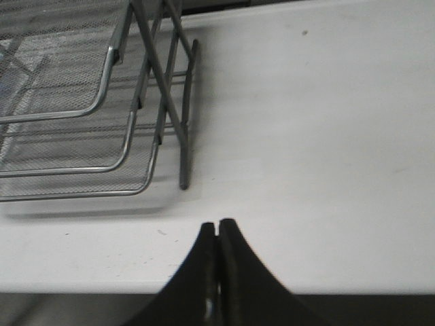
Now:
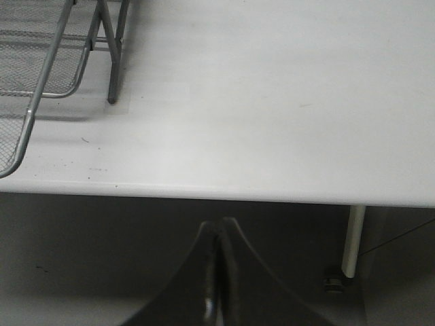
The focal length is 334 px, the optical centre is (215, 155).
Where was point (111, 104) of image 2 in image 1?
[183, 190]
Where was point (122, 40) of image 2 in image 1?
[188, 123]
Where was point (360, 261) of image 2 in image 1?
out of view
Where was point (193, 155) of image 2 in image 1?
[275, 241]
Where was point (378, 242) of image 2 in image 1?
out of view
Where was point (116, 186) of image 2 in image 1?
hidden
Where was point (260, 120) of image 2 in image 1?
[346, 192]
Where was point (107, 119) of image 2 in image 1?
[181, 207]
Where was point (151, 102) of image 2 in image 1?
[223, 183]
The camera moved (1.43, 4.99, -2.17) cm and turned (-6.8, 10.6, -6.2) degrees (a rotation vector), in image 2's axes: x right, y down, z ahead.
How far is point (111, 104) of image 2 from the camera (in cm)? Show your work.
In image 1: (183, 190)
Lens distortion: small
Corrected for the turn = (183, 190) rotated by (6.8, -10.6, 6.2) degrees = (118, 144)
Disparity in y = 144 - 104 = 40 px
Pixels from centre = 144 - 155 = -11 px
Depth = (focal length * move down - pixels from centre * move ahead) / disparity = (334 * 4.99 - (-11) * (-2.17)) / 40 = (1666.66 - 23.87) / 40 = 1642.79 / 40 = 41.1 cm
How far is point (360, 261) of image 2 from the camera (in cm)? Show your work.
In image 1: out of view, so can't triangulate
Estimated depth: about 82.6 cm
